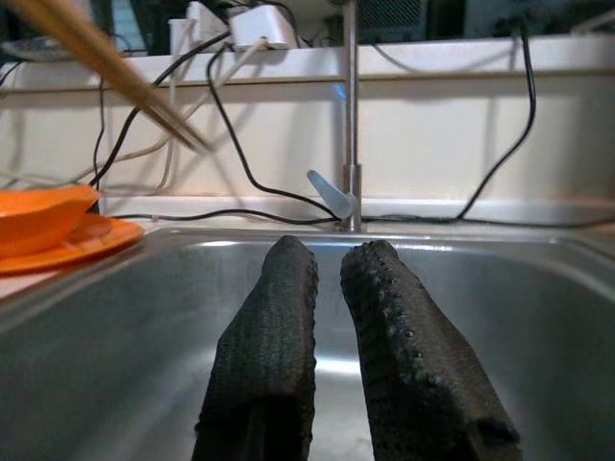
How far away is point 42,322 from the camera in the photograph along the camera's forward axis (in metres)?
0.302

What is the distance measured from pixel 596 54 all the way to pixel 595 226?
0.679 ft

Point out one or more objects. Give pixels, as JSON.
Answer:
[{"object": "chopstick shafts", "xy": [105, 82]}]

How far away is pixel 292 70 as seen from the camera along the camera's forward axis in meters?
0.499

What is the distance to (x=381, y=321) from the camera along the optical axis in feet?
0.235

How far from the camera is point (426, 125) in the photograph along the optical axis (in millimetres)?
509

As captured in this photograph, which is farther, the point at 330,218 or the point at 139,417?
the point at 330,218

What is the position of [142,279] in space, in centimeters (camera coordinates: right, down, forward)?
(-18.0, 6.1, 42.1)

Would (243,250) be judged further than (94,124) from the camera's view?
No

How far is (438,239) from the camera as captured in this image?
457 mm

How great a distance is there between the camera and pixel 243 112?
548 mm

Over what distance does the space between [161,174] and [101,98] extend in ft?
0.450

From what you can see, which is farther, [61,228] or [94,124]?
[94,124]

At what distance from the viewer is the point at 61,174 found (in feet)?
2.013

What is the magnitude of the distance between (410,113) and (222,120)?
267mm

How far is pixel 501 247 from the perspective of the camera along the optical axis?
0.434 meters

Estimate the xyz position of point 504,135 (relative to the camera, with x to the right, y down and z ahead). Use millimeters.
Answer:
(260, -117, 497)

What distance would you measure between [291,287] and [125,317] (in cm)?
38.4
